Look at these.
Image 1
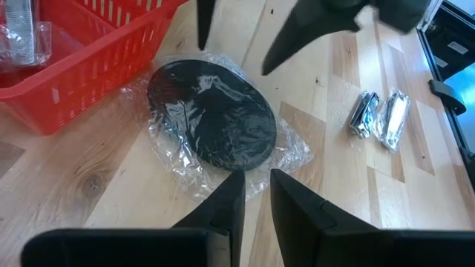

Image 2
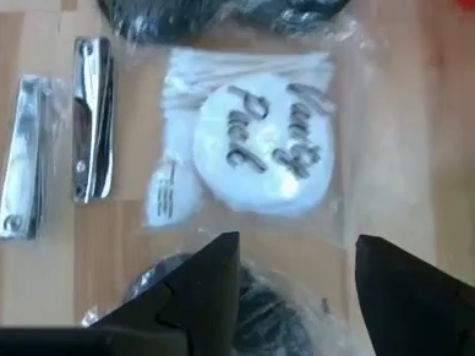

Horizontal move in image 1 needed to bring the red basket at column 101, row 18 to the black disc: right.
